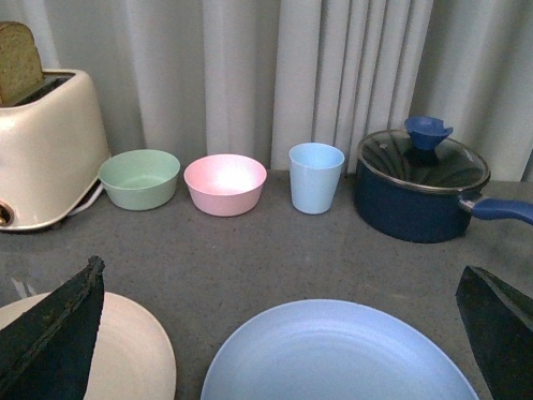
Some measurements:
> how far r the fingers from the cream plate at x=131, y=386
12.6 inches
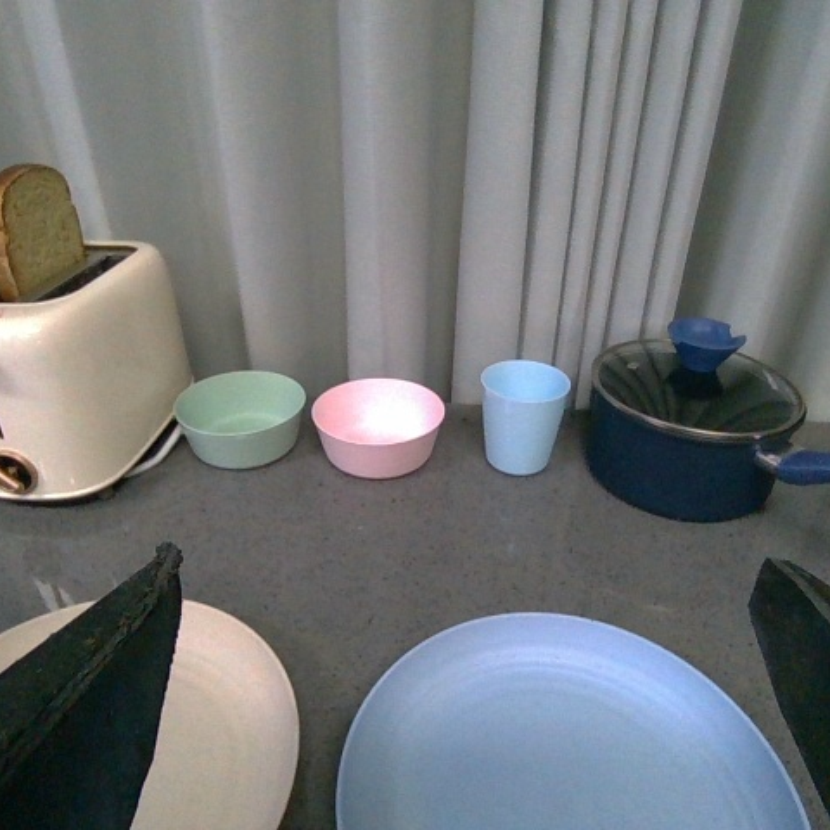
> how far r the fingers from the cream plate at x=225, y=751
12.6 inches
